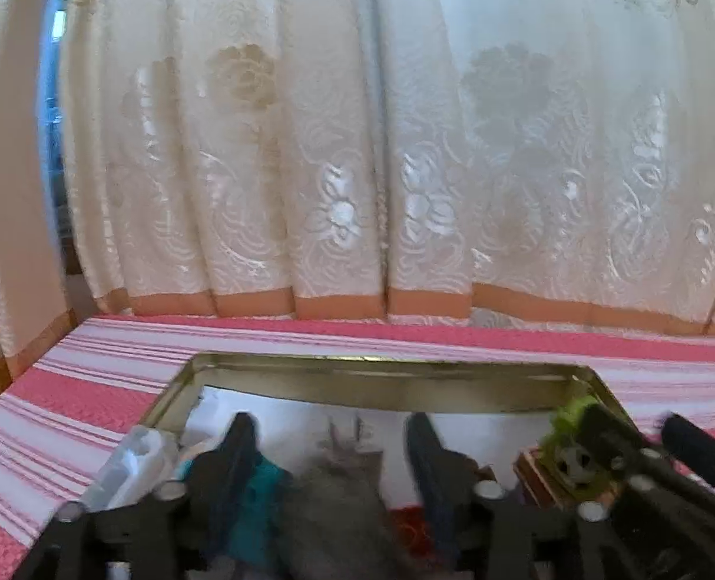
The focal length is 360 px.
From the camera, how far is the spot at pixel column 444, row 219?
324 mm
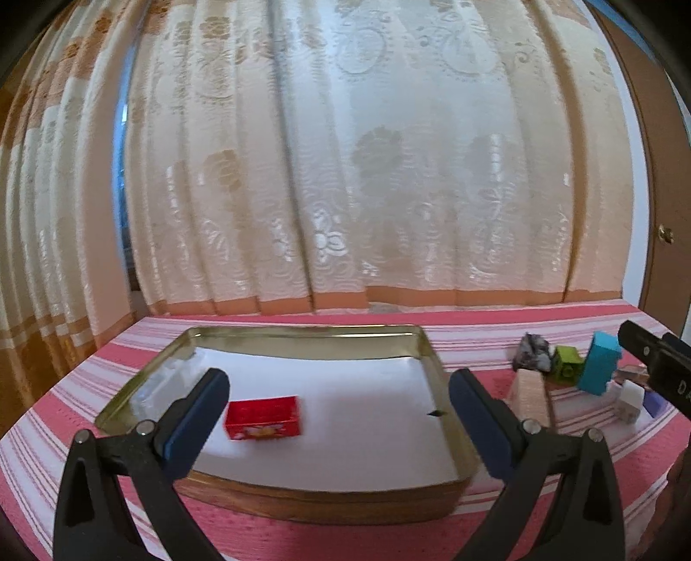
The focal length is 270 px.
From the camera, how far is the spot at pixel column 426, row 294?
431 mm
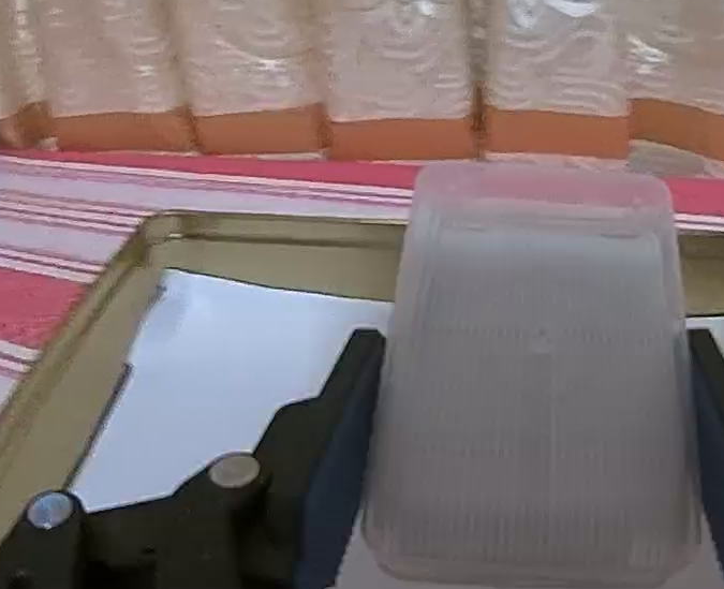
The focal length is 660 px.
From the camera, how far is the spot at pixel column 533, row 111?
363 mm
